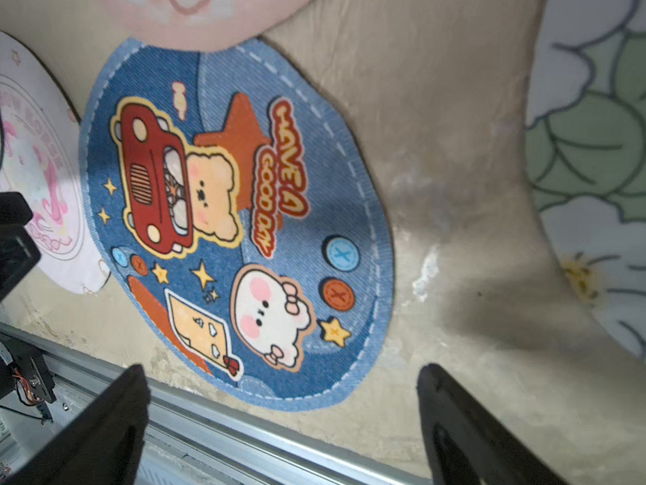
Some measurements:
Tell me whether the jaws would still fall short of the blue denim-print coaster seen at (237,224) once pushed 0.04 m along their axis.
yes
I need to point straight at the blue denim-print coaster seen at (237,224). How much left/right, how much up/down, in m? No need to be exact. Leave out the unit. Positive means right and up.
[-0.02, 0.02]
